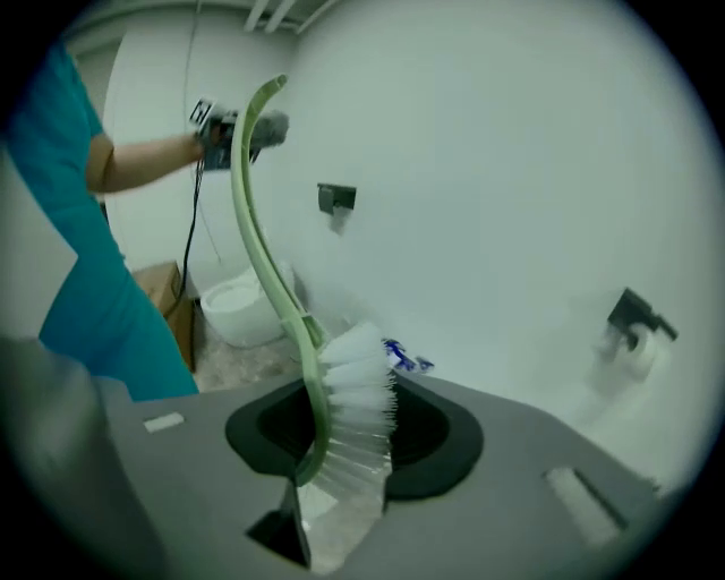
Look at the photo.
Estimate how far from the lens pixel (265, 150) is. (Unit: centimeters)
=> 117.0 centimeters
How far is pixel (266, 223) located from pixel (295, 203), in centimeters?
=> 61.7 centimeters
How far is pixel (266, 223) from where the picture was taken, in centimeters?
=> 155.3 centimeters
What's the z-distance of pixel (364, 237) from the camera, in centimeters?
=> 74.4 centimeters
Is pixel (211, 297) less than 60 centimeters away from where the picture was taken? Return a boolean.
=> false
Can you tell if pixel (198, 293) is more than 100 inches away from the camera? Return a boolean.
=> false
